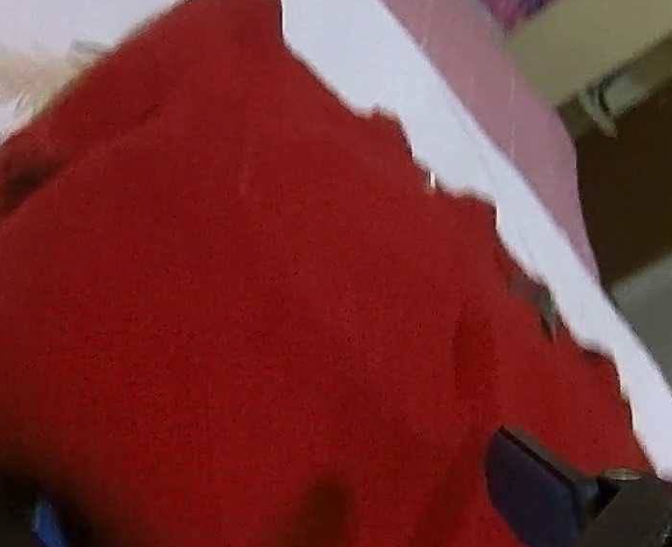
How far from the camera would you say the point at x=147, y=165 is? 14.0 centimeters.
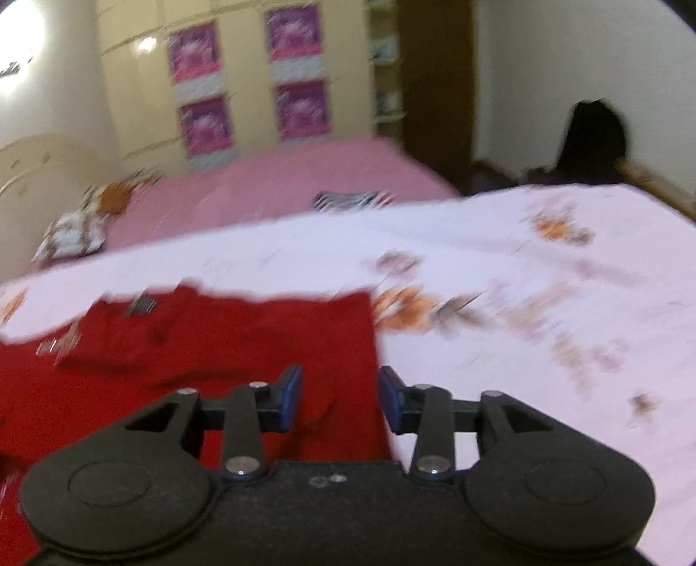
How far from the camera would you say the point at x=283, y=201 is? 105.4 centimeters.
